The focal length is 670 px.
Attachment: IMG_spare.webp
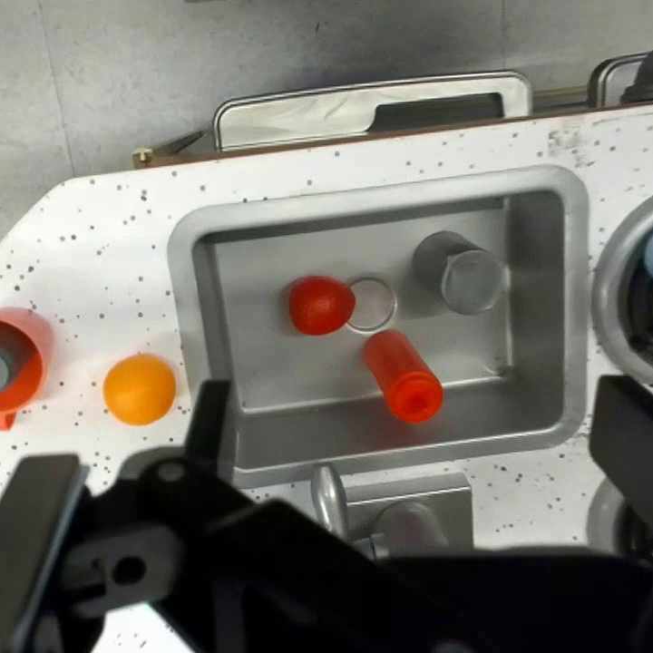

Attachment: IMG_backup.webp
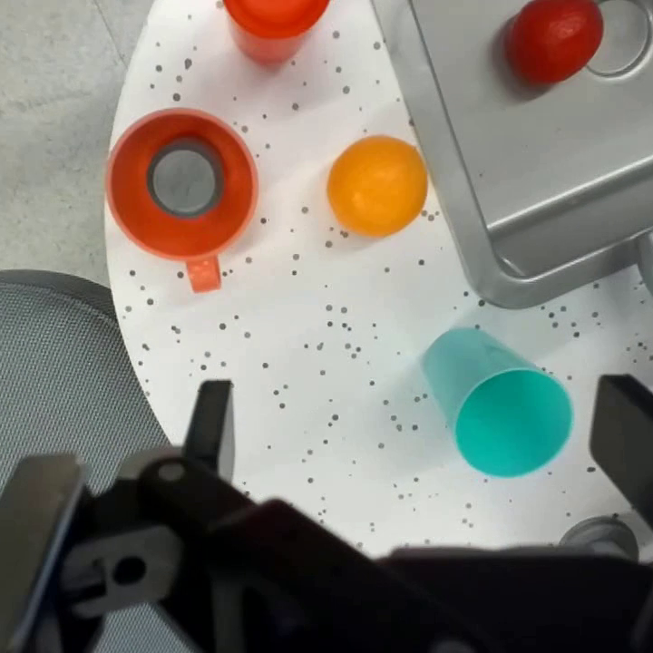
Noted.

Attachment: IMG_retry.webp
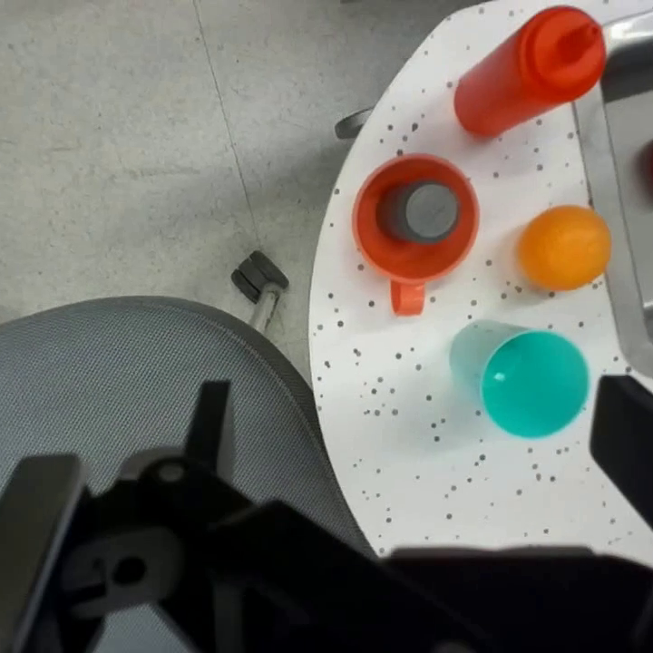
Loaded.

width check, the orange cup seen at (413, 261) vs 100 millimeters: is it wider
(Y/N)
N.
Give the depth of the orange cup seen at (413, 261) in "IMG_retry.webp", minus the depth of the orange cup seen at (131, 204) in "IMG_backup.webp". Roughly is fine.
47 millimeters.
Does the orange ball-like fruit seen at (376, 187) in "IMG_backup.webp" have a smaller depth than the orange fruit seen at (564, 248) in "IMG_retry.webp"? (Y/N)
Y.
